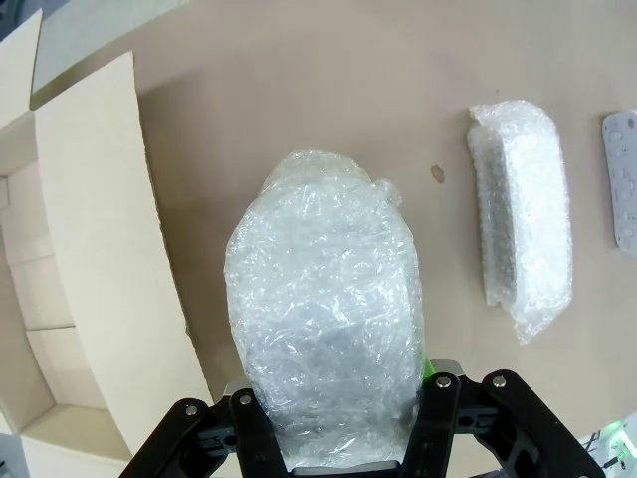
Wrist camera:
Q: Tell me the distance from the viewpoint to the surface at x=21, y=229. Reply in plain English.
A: I'd say 36.9 cm.
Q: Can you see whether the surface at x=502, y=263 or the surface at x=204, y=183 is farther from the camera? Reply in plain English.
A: I'd go with the surface at x=204, y=183.
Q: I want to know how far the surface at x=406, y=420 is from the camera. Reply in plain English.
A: 9.9 cm, roughly.
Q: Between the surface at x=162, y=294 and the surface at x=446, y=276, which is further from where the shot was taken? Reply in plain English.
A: The surface at x=446, y=276 is further.
